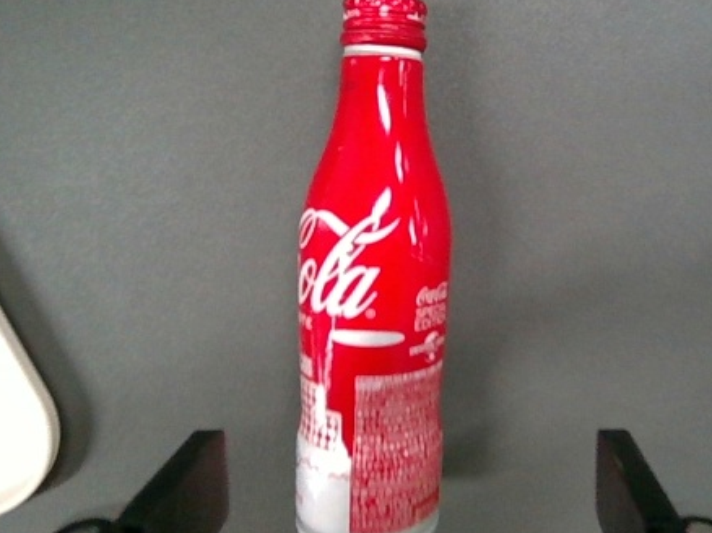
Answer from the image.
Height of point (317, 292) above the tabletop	47 mm
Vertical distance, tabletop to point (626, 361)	0 mm
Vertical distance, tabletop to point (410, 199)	45 mm
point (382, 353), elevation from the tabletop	49 mm
